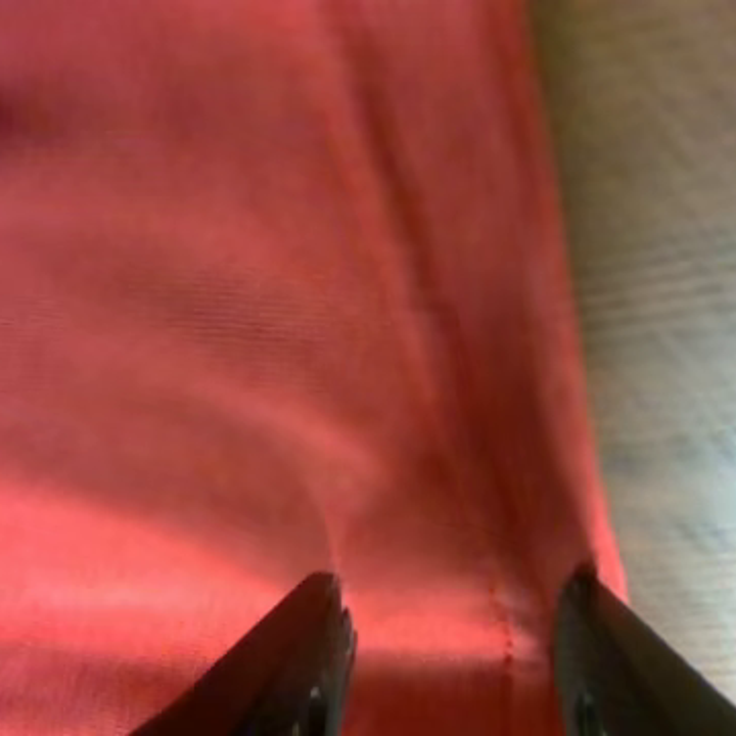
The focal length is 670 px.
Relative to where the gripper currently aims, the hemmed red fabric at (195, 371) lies 3.6 centimetres left and 3.2 centimetres up.
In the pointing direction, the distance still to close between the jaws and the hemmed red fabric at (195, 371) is 1.2 centimetres.
